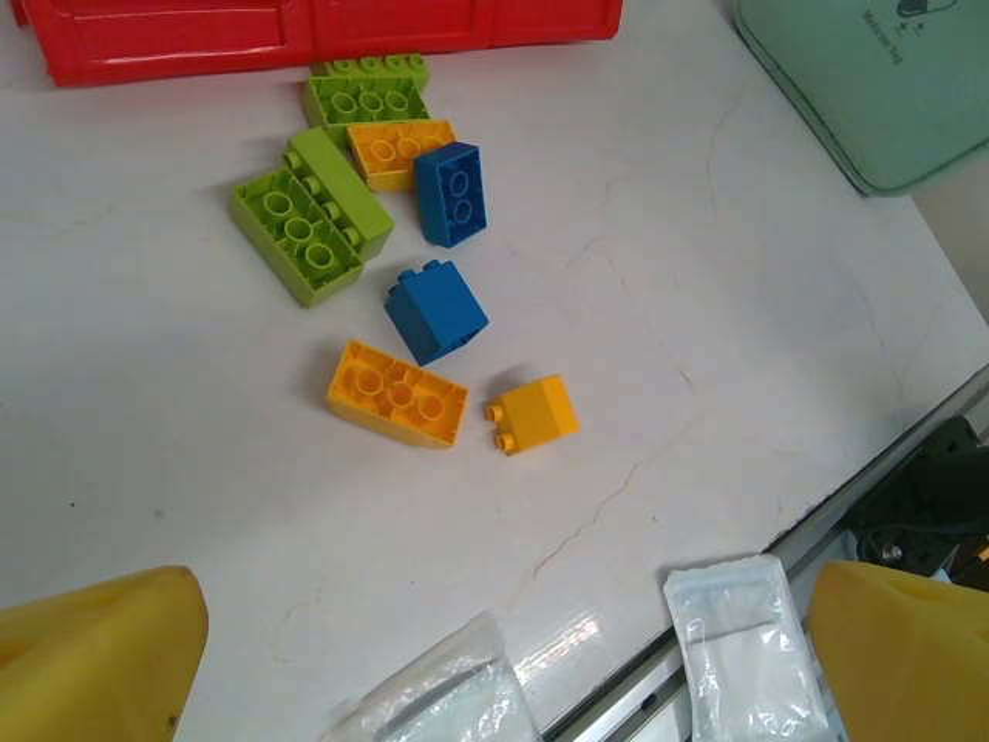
> To guide a person at the camera from the lime green brick at (314, 158) to the yellow brick at (533, 413), do I say go left or right?
Right
> Were the wrist camera rolled upside down about its lens axis, would the yellow brick at (533, 413) show up to the left or right of the lime green brick at (314, 158)?
Left
> Tearing strips off a print of this image starting at its top, which of the blue brick at (435, 309) or the lime green brick at (314, 158) is torn away first?
The lime green brick
